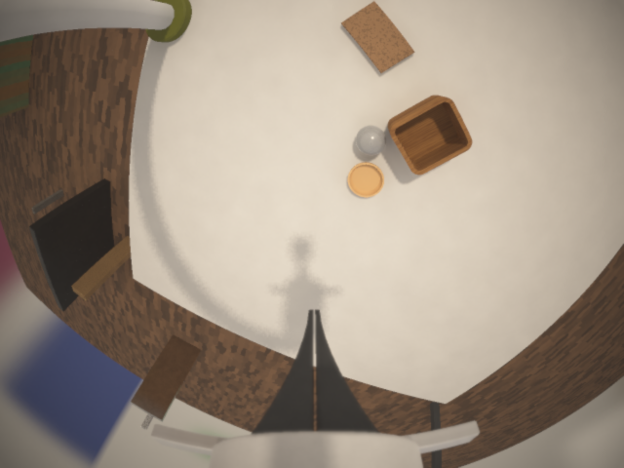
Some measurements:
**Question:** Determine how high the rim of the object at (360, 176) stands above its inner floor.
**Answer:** 1.1cm

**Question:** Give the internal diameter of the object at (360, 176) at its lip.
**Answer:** 5.0cm

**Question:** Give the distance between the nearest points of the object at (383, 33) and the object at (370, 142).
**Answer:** 7.5cm

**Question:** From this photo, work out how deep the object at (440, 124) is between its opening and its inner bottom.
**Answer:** 5.0cm

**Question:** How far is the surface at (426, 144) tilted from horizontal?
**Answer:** 0 deg

